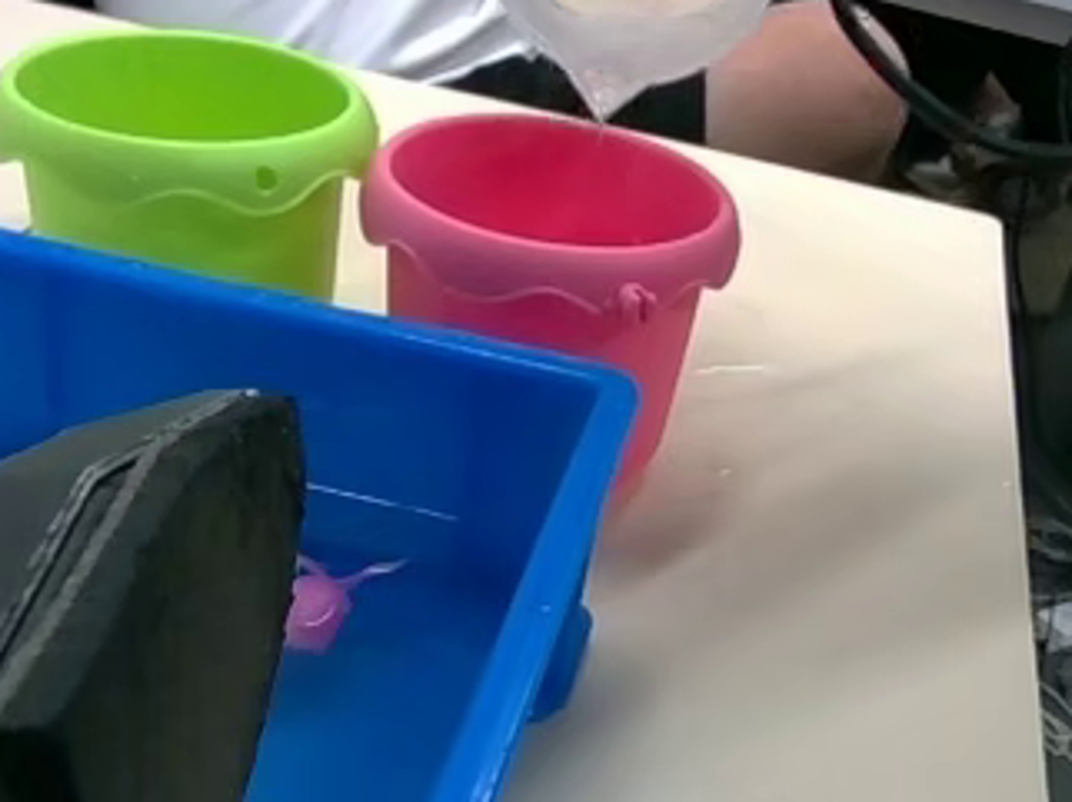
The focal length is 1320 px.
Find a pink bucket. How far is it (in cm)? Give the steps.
Position in the image: (497, 204)
Endpoints: (403, 130), (683, 344)
Size in the image = sqrt((683 - 403)^2 + (344 - 130)^2) = 352 px
Real size ≈ 10.9 cm
Depth = focal length * real size / size in the image = 1320 * 10.9 / 352 = 40.9 cm
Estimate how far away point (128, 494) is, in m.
0.070
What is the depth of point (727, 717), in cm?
35.5
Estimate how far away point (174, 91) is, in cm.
44.0
